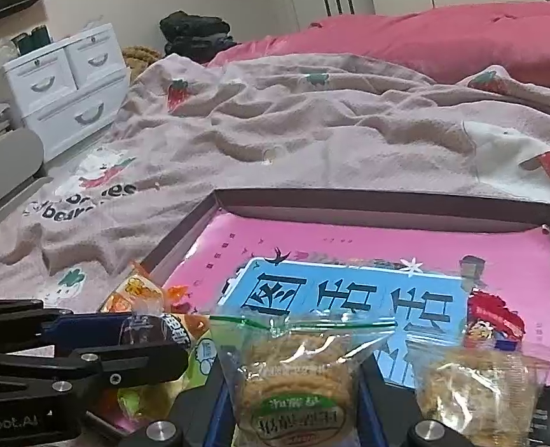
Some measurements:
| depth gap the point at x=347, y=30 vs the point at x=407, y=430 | 66.9 centimeters |
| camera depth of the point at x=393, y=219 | 29.3 centimeters |
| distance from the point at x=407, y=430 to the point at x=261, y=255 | 23.5 centimeters |
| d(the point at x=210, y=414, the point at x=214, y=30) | 231.2 centimeters |
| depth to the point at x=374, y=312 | 22.8 centimeters |
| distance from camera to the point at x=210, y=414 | 8.4 centimeters |
